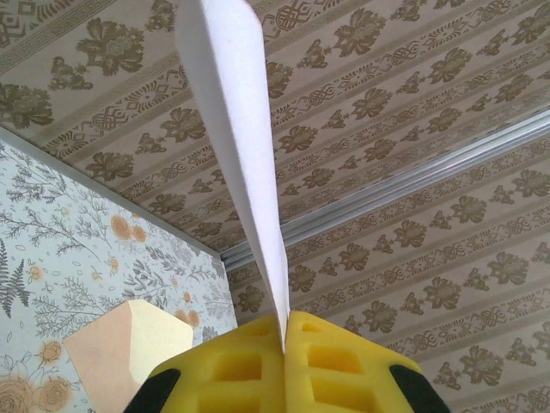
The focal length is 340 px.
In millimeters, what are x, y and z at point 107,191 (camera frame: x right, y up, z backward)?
(-270, 25, -528)

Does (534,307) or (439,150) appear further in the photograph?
(439,150)

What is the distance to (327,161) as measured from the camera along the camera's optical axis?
26.28 inches

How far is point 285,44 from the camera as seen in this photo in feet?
1.41

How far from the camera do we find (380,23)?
0.44 metres

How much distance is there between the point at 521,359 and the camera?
59.7cm

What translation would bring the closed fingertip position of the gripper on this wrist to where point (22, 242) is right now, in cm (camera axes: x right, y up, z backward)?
(-26.8, -0.2, -25.2)

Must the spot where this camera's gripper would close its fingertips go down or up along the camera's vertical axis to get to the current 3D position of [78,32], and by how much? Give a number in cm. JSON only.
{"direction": "up", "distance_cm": 21.7}

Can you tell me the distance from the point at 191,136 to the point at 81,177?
0.552 ft

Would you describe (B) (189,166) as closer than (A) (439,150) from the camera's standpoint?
Yes

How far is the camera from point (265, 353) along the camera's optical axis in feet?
0.23

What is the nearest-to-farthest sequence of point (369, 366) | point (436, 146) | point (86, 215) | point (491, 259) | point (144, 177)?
1. point (369, 366)
2. point (86, 215)
3. point (144, 177)
4. point (491, 259)
5. point (436, 146)

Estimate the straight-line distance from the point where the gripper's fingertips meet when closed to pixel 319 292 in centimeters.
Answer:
70.2

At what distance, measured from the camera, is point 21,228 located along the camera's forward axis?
13.80 inches

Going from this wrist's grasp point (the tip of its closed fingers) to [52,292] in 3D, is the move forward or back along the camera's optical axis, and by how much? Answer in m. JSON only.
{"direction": "forward", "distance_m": 0.261}

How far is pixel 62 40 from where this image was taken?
1.143 feet

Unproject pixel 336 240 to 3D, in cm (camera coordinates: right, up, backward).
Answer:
(14.1, -8.0, -80.7)

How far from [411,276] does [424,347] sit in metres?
0.14

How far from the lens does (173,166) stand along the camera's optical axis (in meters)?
0.55

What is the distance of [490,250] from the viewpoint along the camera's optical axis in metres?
0.68

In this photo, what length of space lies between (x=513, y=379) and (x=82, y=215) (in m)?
0.76

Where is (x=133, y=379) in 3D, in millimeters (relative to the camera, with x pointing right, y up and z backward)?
(-176, -210, -405)

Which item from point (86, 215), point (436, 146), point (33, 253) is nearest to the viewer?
point (33, 253)

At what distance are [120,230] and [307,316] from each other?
18.99 inches

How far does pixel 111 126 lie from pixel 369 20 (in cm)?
37.1

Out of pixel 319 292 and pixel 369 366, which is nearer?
pixel 369 366

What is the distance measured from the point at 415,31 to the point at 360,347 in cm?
51.4
